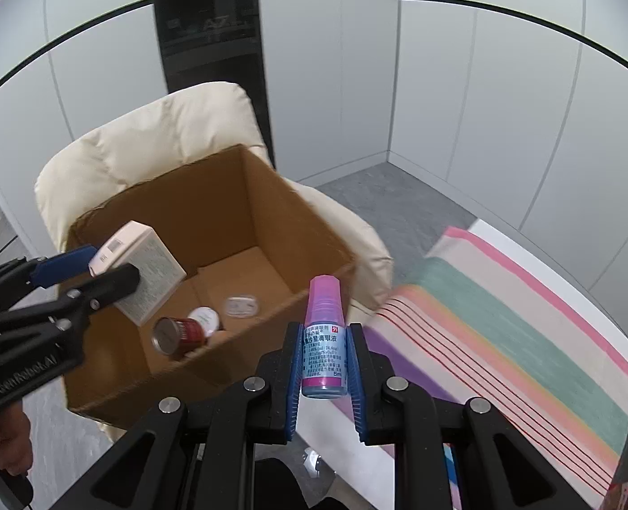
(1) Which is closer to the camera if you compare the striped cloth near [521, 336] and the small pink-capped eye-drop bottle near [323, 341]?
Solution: The small pink-capped eye-drop bottle.
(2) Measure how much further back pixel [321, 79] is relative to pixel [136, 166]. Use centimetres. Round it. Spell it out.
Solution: Fifty-seven centimetres.
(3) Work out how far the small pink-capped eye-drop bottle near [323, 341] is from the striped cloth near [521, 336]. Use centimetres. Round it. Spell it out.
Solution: Forty-one centimetres.
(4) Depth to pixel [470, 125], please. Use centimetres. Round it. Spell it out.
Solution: One hundred one centimetres.
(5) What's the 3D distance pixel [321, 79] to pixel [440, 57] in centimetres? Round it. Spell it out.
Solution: Fifty-eight centimetres.
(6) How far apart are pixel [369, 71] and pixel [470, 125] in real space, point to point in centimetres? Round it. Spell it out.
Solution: Fifty-five centimetres.
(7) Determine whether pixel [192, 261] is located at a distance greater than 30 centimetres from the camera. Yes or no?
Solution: Yes.
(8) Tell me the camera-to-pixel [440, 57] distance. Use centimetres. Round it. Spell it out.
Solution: Ninety-four centimetres.
